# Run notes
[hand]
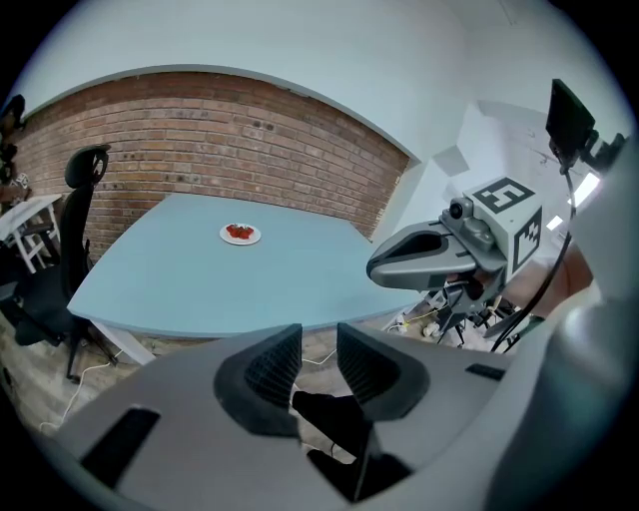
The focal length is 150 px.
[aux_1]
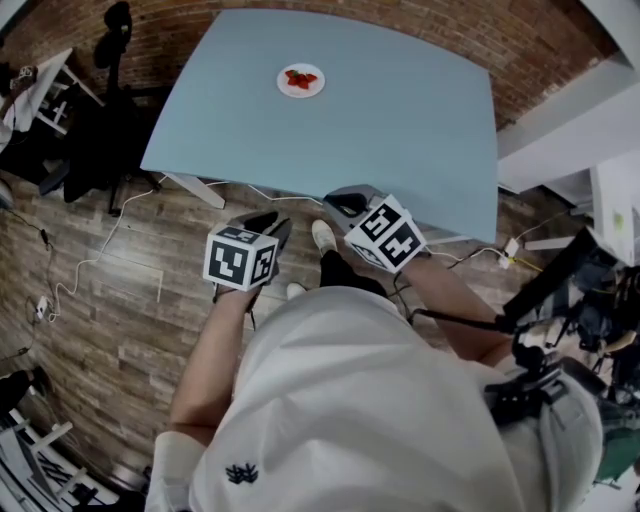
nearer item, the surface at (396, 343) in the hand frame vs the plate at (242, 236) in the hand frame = surface at (396, 343) in the hand frame
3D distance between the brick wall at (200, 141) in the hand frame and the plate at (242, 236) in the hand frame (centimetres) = 57.8
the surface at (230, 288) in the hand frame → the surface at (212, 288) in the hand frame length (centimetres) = 4.2
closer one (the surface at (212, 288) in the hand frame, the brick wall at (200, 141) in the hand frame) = surface at (212, 288) in the hand frame
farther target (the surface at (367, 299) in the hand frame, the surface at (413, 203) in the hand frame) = surface at (413, 203) in the hand frame
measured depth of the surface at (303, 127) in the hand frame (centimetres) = 66.6
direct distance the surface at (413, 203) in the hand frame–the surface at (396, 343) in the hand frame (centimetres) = 125.0
